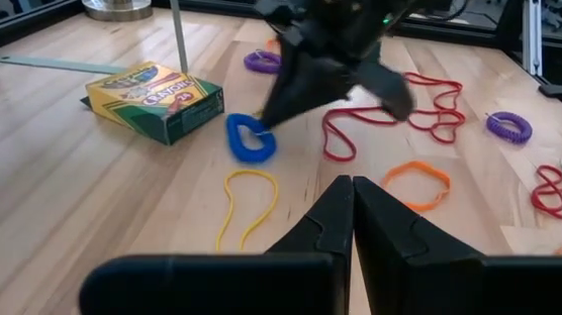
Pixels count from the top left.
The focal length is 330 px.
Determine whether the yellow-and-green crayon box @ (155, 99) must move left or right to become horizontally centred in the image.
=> Right
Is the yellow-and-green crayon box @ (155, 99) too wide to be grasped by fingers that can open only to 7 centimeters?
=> Yes
